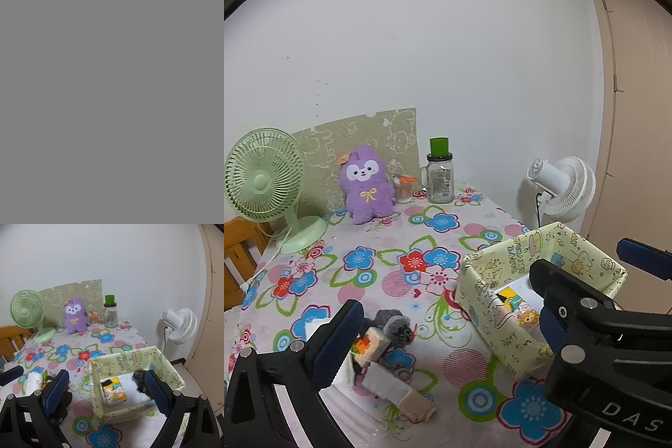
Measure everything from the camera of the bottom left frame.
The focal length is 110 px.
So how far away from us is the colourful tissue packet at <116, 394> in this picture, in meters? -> The camera is 0.233 meters from the colourful tissue packet at <116, 394>.
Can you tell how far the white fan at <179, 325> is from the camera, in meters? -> The white fan at <179, 325> sits about 0.631 meters away.
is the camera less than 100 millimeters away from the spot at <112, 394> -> no
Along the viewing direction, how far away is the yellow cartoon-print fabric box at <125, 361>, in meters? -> Depth: 0.283 meters.
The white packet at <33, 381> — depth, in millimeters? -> Approximately 236 millimeters.
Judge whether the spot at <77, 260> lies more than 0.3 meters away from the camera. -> yes
